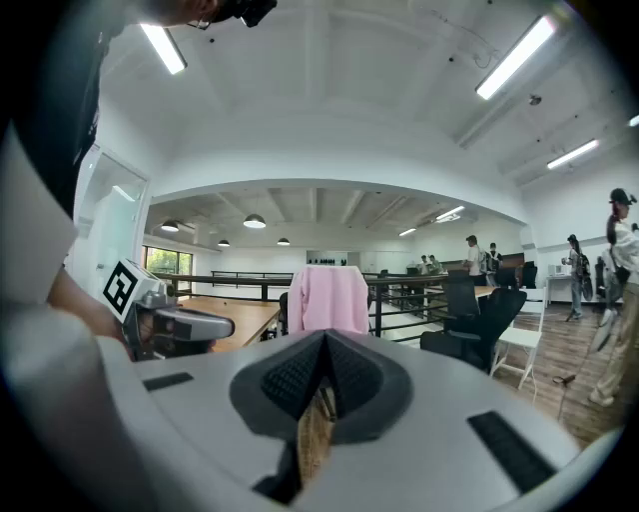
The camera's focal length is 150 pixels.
How far is the spot at pixel (258, 274) located from the pink sweatshirt at (328, 299), in m? A rough figure will do.
5.8 m
How far is the spot at pixel (304, 137) located from the spot at pixel (438, 153), in m? A rough figure will do.
2.3 m
How far is the spot at pixel (202, 286) located from the spot at pixel (304, 301), in m? A rough figure will do.
7.8 m
